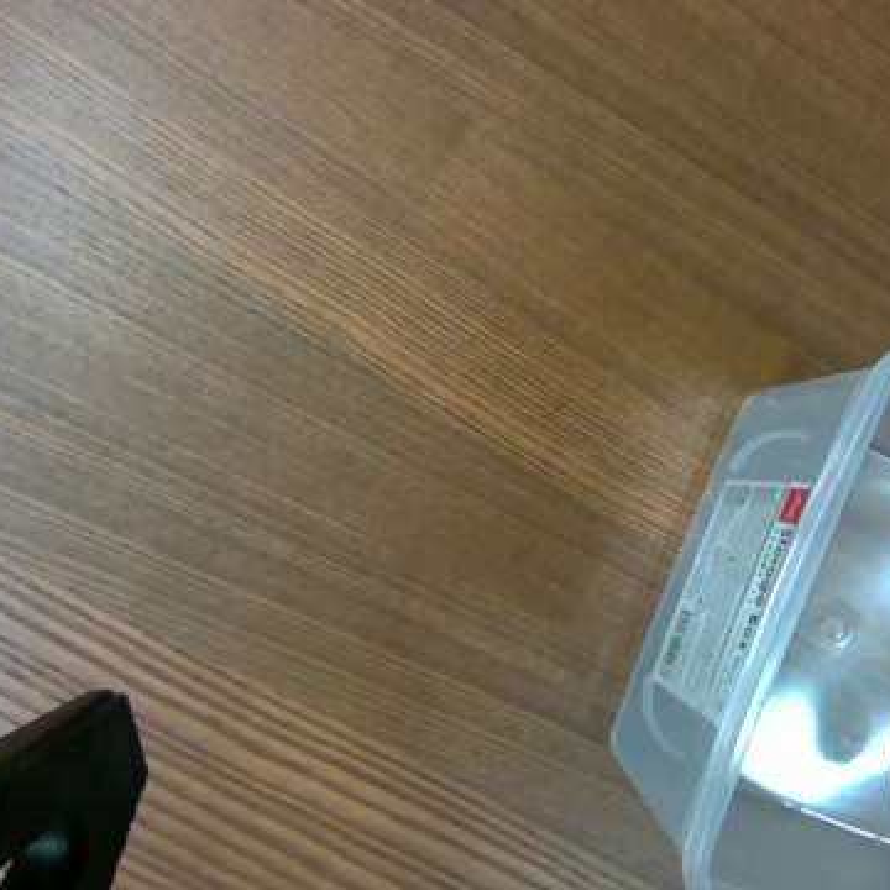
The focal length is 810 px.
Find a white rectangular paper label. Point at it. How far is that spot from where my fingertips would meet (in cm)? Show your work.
Where the fingertips would meet: at (516, 732), depth ≈ 9.5 cm
White rectangular paper label: at (752, 527), depth ≈ 27.6 cm
Ahead = object depth - fingertip depth = 27.6 - 9.5 = 18.1 cm
Right of the fingertips ≈ 7.9 cm
Down from the fingertips ≈ -0.6 cm
Distance = √(ahead² + right² + down²) = √(18.1² + 7.9² + (-0.6)²) = 19.8 cm
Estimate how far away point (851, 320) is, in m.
0.349
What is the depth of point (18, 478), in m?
0.267
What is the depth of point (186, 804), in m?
0.284
